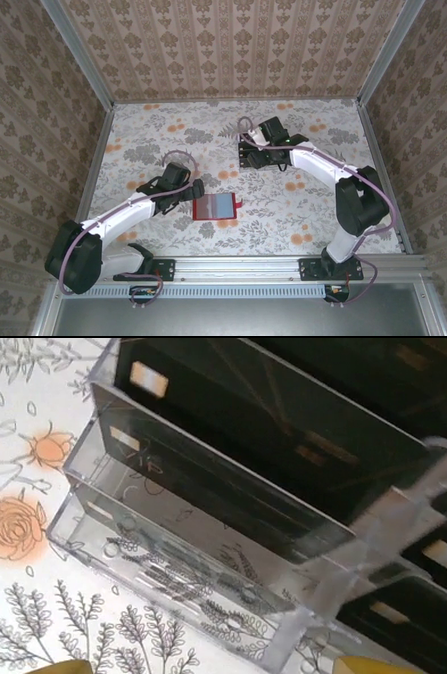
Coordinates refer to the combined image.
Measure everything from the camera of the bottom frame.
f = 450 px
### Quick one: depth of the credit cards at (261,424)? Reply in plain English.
The credit cards at (261,424) sits about 0.124 m away.

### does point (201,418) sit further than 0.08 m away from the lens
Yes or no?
Yes

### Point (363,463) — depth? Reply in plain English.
Point (363,463) sits about 0.120 m away.

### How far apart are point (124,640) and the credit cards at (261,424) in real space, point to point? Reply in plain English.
Straight line: 0.114 m.

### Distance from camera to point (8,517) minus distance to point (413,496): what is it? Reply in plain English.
Roughly 0.068 m farther from the camera.

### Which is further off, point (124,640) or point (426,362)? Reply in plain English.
Point (124,640), I'd say.

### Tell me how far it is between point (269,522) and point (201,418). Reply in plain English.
I get 0.045 m.

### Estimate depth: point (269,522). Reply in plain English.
I'd say 0.154 m.

